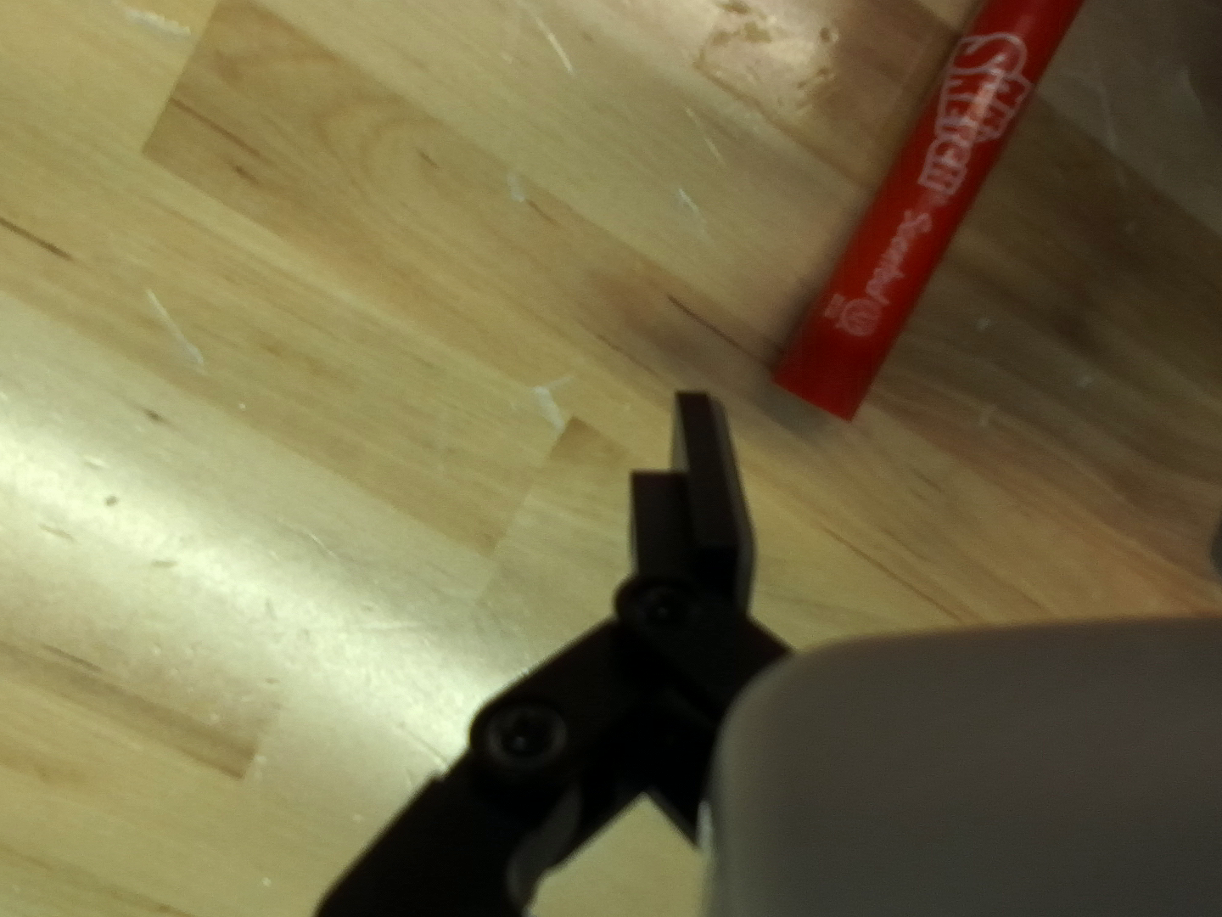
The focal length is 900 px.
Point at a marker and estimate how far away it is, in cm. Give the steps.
Position in the image: (927, 214)
Edges: (890, 170), (965, 213)
Span in pixels = √((965 - 890)² + (213 - 170)²) = 86 px
Actual span ≈ 1.7 cm
Distance = focal length × actual span / span in pixels = 900 × 1.7 / 86 = 17.8 cm
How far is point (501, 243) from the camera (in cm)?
17.9
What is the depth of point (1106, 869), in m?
0.060
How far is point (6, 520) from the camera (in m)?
0.180
